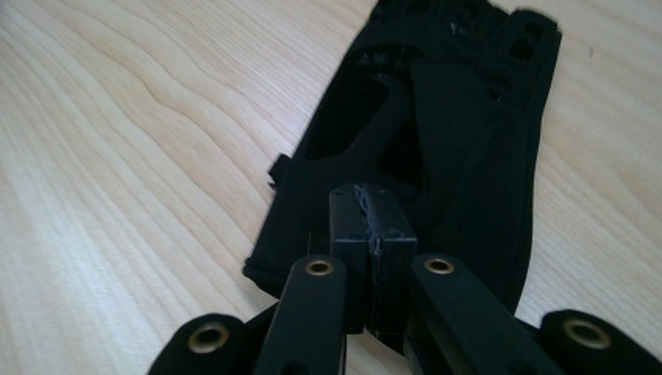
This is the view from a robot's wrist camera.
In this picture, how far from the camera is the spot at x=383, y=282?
7.3 centimetres
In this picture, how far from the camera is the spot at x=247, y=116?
16.2 centimetres
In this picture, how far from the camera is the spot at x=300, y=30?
19.1 centimetres
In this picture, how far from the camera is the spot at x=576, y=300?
12.4 centimetres
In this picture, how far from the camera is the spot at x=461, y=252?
10.8 centimetres
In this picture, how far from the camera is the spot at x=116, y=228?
13.5 centimetres
